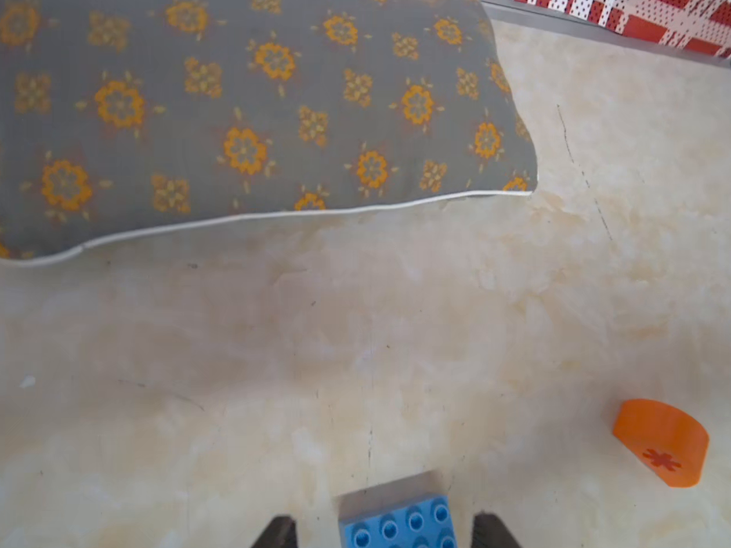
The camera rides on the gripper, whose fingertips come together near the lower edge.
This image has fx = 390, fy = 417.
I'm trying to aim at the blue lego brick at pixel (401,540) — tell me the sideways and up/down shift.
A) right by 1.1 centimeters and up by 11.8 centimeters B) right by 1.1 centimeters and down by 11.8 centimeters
B)
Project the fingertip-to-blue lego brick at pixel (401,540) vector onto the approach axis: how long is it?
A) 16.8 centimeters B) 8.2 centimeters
B)
